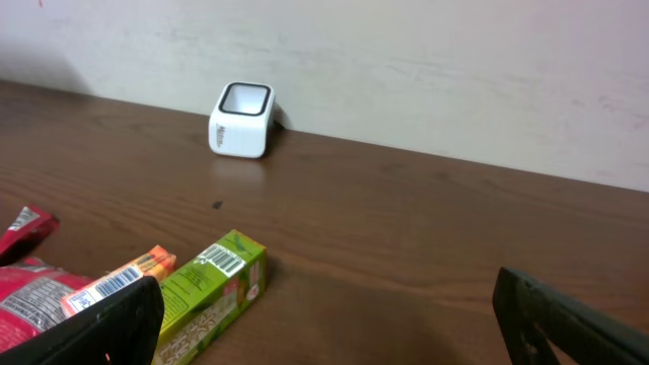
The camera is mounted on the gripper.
### Nearer to camera: the spot at [177, 172], or the spot at [313, 279]?
A) the spot at [177, 172]
B) the spot at [313, 279]
B

### Camera-to-spot at [205, 141] range?
A) 246 cm
B) 115 cm
C) 54 cm
C

### Work out how far the spot at [640, 193] is from the camera's viewpoint.
A) 26 cm
B) 55 cm
B

### What's the depth to the spot at [129, 137]?
A) 21 cm
B) 34 cm
C) 83 cm
D) 53 cm
D

### How far away from the viewer does the spot at [560, 200] sit?
A) 25 cm
B) 50 cm
B

### Could you check if the spot at [354, 128] is closer to the camera than 30 cm?
A) No
B) Yes
A

### Using depth, how far is the spot at [354, 128] from the spot at [560, 200]?
A) 4 cm
B) 16 cm
C) 34 cm
D) 8 cm
C

